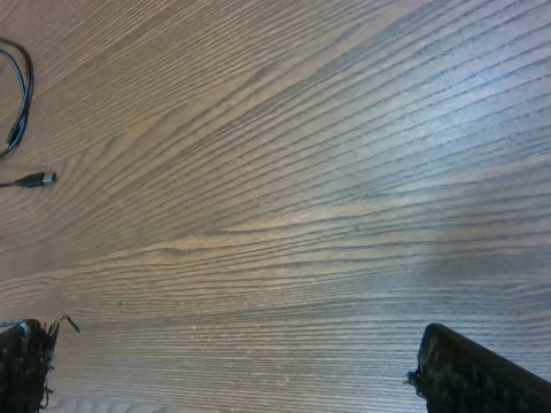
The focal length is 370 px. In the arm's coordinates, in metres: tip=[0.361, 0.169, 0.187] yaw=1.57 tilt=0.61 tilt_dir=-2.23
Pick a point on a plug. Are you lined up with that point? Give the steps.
Plug: at (35, 179)
Spot straight below the gripper: (373, 236)
Error right in the image ~ -0.393 m
Error up in the image ~ 0.038 m
Image right, in the arm's axes = (cos(yaw), sin(yaw)) = (cos(1.57), sin(1.57)) = (0.001, 1.000)
Image up, in the arm's axes = (-sin(yaw), cos(yaw)) = (-1.000, 0.001)
Move = error right * image right + error up * image up = -0.393 * (0.001, 1.000) + 0.038 * (-1.000, 0.001) = (-0.038, -0.393) m
Goal = tip + move = (0.361, 0.169) + (-0.038, -0.393) = (0.323, -0.224) m
Distance to move = sqrt((-0.038)**2 + (-0.393)**2) = 0.395 m
Lined up (within 0.02 m)? 0.395 >= 0.02, so no
